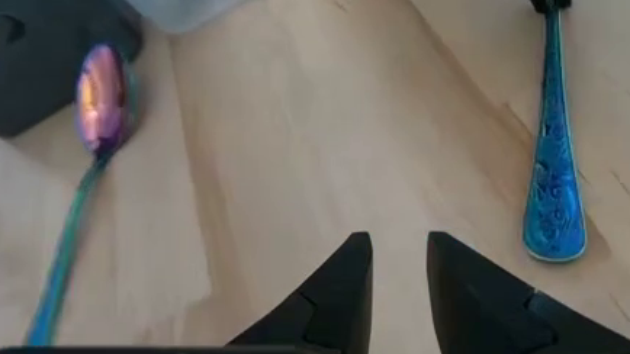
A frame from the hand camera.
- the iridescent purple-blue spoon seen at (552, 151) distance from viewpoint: 16.6 centimetres.
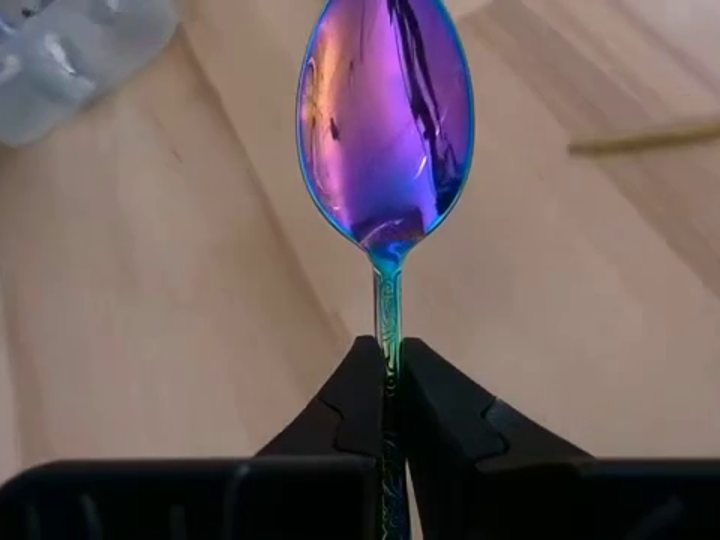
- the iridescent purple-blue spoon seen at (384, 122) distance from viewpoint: 11.1 centimetres.
